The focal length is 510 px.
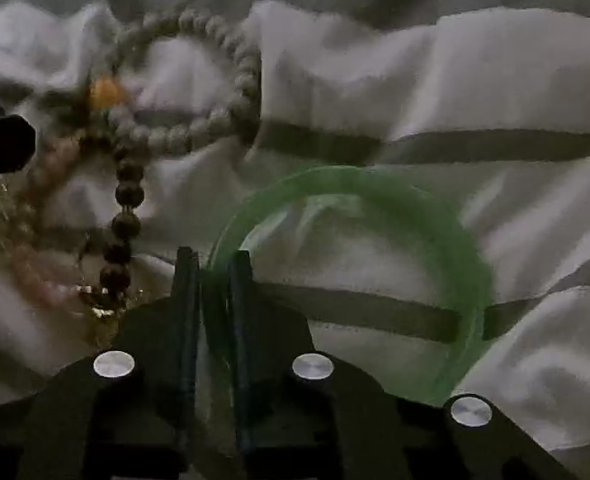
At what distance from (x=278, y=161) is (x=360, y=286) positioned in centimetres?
4.6

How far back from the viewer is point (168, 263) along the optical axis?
5.73 inches

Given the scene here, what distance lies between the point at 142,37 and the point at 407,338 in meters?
0.145

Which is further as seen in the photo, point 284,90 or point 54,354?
point 284,90

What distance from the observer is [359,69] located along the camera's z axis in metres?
0.156

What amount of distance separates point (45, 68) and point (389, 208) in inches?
5.60

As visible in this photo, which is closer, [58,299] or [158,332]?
[158,332]

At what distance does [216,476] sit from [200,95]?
11.9 cm

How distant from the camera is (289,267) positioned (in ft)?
0.474

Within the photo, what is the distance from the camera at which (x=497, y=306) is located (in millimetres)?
129

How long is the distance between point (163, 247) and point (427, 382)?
0.273 feet

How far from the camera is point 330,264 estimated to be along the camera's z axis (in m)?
0.143

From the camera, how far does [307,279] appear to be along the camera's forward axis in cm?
14.3

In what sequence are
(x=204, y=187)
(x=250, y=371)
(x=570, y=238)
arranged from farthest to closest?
(x=204, y=187) → (x=570, y=238) → (x=250, y=371)

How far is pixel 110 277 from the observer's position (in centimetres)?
14.1

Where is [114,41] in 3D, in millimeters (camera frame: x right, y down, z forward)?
(-70, -77, 179)

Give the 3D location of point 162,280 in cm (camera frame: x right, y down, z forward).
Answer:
(-3.7, 1.2, 14.4)

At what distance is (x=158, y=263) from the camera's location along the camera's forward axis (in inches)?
5.72

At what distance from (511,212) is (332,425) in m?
0.092

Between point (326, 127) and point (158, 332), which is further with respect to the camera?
point (326, 127)

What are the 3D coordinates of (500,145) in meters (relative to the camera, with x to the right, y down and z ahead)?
(0.063, -0.026, 0.143)

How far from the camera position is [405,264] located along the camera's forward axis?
0.457ft

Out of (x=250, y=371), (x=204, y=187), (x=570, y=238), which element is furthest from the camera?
(x=204, y=187)
